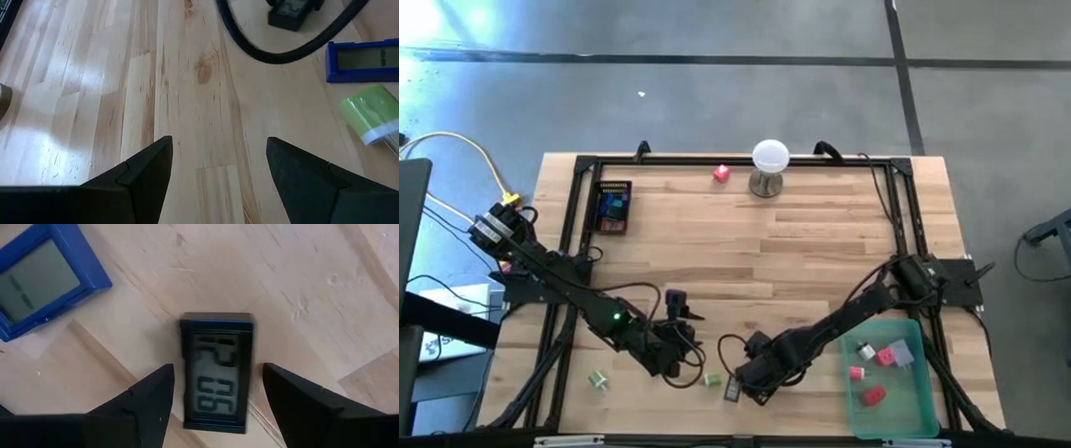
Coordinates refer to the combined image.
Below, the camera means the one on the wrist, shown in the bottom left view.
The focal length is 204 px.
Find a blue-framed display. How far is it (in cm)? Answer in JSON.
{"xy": [38, 277], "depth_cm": 8.9}
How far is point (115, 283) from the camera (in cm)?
9.8
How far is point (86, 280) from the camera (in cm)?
8.5
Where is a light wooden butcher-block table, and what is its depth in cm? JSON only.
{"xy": [299, 280], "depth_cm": 8.8}
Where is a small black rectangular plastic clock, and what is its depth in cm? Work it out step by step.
Position in the image: (217, 371)
Edges: (184, 369), (250, 373)
Apparent span = sqrt((250 - 184)^2 + (373 - 369)^2) = 66 px
True span: about 3.1 cm
Distance from the camera = focal length * true span / apparent span = 204 * 3.1 / 66 = 9.6 cm
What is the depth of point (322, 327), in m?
0.09
